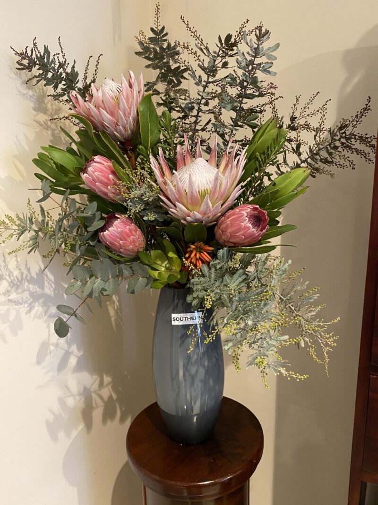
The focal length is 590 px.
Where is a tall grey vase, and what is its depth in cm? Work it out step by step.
Pixel: (185, 369)
Opposite edges: (175, 288), (196, 443)
Size in pixels = √((196 − 175)² + (443 − 288)²) = 156 px
True size ≈ 35.7 cm
Depth = focal length × true size ÷ size in pixels = 590 × 35.7 ÷ 156 = 135.0 cm
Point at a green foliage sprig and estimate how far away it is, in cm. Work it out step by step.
Pixel: (262, 310)
Opposite edges: (202, 266), (328, 360)
Size in pixels = √((328 − 202)² + (360 − 266)²) = 157 px
True size ≈ 32.4 cm
Depth = focal length × true size ÷ size in pixels = 590 × 32.4 ÷ 157 = 121.8 cm
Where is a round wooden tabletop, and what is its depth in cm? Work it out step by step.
Pixel: (195, 460)
Opposite edges: (129, 460), (262, 449)
Size in pixels = √((262 − 129)² + (460 − 449)²) = 133 px
True size ≈ 31.3 cm
Depth = focal length × true size ÷ size in pixels = 590 × 31.3 ÷ 133 = 138.8 cm
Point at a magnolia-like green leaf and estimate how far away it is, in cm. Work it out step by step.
Pixel: (149, 122)
Opposite edges: (146, 95), (150, 148)
Size in pixels = √((150 − 146)² + (148 − 95)²) = 53 px
True size ≈ 11.2 cm
Depth = focal length × true size ÷ size in pixels = 590 × 11.2 ÷ 53 = 124.7 cm
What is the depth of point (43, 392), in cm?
150.2
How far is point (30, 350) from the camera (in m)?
1.455
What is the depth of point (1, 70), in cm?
132.8
